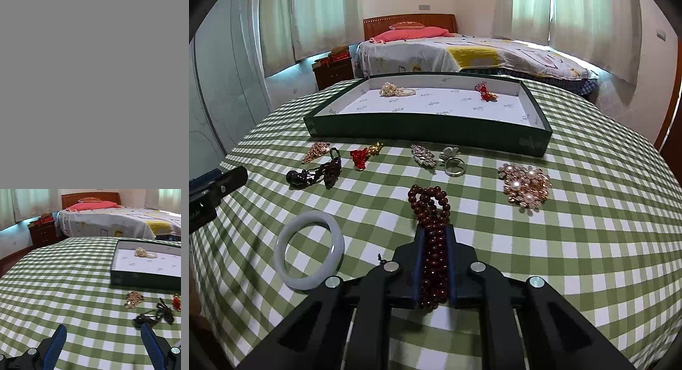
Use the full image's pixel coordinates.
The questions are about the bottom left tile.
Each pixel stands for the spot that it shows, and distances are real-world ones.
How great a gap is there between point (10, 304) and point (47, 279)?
113 millimetres

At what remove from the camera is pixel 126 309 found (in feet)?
0.65

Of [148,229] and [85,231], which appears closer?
[148,229]

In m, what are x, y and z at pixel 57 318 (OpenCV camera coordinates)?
(-0.057, 0.064, 0.200)

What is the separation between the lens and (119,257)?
358 millimetres

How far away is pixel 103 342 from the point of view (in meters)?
0.16

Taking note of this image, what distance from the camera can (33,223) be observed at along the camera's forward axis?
1785mm

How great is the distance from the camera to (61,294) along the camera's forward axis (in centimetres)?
25.0

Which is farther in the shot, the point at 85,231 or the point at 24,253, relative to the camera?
the point at 24,253

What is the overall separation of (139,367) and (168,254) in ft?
1.23

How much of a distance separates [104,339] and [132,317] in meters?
0.06

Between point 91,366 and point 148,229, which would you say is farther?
point 148,229

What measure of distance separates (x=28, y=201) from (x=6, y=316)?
235.1cm

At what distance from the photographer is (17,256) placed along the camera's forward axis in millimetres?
2135

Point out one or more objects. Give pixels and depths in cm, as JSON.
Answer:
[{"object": "checked tablecloth", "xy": [72, 290], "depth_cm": 25.9}]

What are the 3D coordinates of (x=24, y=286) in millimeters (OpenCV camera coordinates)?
(-174, 14, 296)

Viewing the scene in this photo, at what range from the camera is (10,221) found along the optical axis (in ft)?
5.61

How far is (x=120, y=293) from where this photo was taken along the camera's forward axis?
23.4cm
